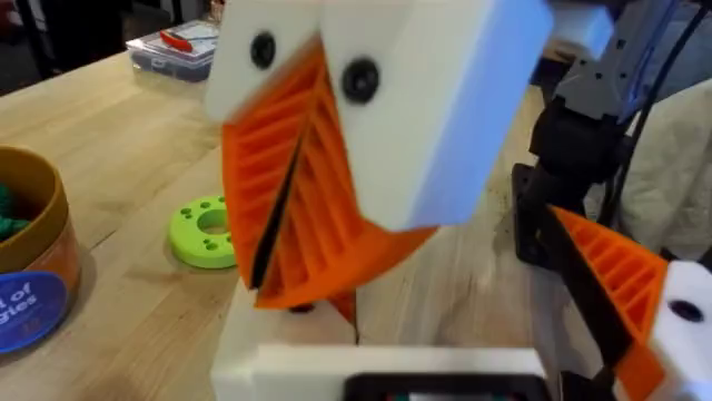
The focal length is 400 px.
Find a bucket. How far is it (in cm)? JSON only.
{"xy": [38, 252], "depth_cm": 25.2}
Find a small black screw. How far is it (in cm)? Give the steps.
Location: (263, 49)
Edge pixels: (263, 31), (263, 69)
Apparent size = 69 - 31 = 38 px
Physical size ≈ 1.2 cm
Distance from the camera = focal length * physical size / apparent size = 400 * 1.2 / 38 = 12.6 cm
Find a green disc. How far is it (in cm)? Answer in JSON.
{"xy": [198, 233], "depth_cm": 36.7}
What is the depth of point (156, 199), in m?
0.425
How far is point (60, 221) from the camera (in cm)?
26.8
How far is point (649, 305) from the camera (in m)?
0.175
